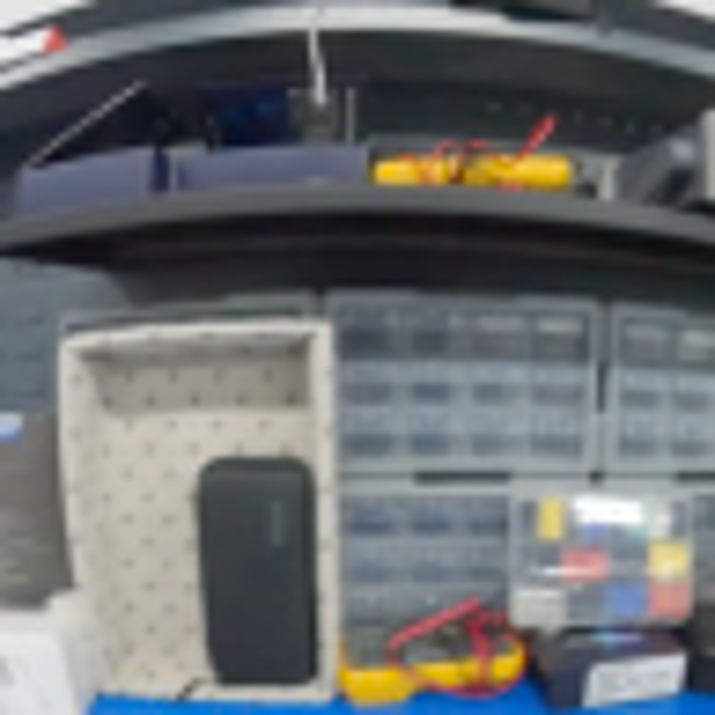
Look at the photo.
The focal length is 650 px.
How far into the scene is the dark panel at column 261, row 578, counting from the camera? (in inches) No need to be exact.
21in

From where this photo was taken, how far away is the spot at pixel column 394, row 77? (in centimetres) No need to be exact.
73cm

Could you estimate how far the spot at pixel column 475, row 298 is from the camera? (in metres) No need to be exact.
0.63m

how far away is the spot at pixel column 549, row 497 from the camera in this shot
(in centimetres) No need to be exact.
60cm

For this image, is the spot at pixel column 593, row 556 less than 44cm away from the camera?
No

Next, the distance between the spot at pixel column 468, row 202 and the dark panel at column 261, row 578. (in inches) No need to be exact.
14in

